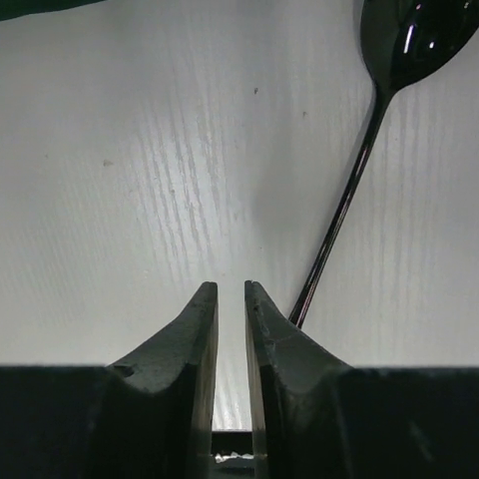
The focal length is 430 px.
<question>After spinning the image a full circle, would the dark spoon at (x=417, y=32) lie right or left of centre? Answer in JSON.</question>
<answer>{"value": "right"}</answer>
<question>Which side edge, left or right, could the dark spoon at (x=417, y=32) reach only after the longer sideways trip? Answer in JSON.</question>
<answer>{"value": "left"}</answer>
